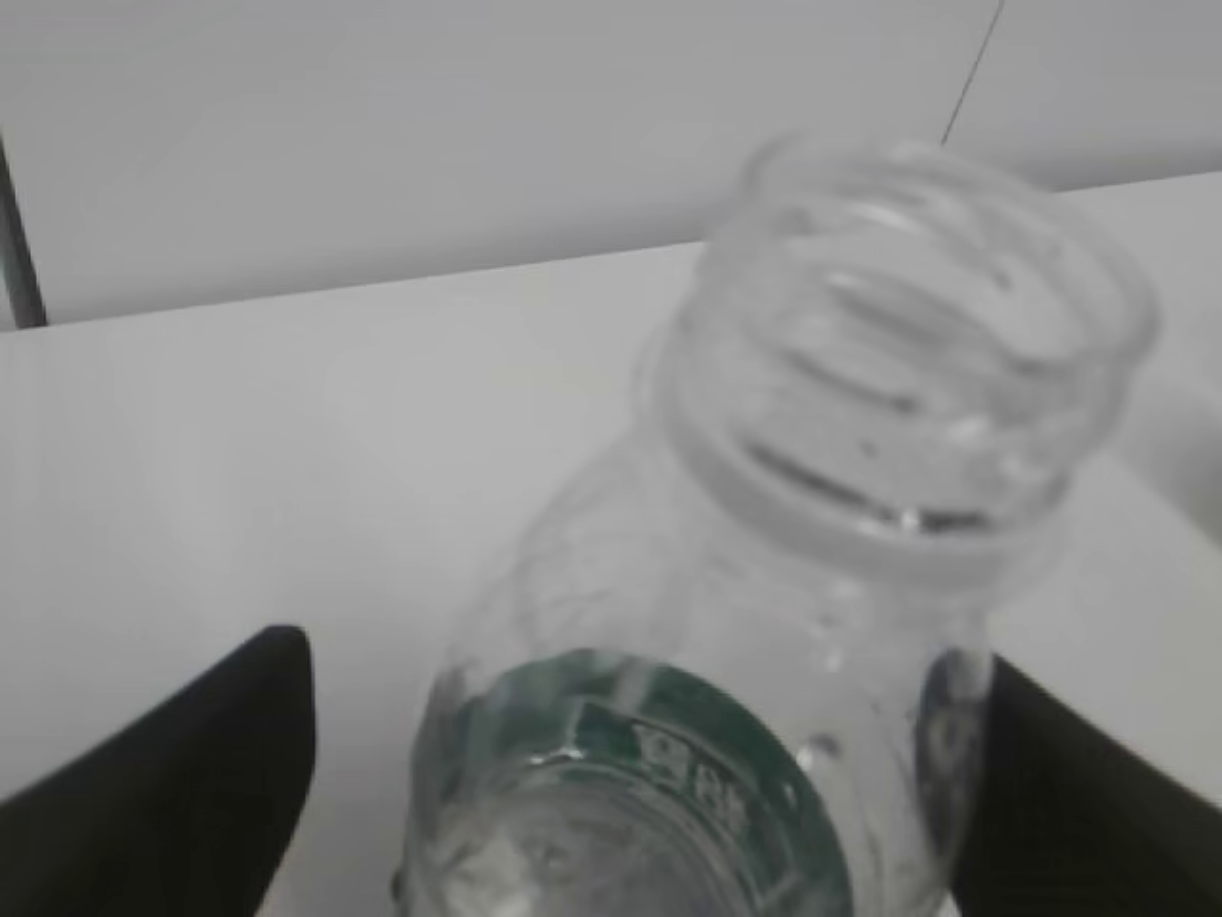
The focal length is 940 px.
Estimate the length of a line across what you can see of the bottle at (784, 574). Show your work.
Real span ~ 12.7 cm
Edges: (564, 492), (988, 651)
Span in the image = sqrt((988 - 564)**2 + (651 - 492)**2) = 453 px
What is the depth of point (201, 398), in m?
0.29
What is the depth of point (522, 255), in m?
0.40
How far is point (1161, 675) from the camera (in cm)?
26.6
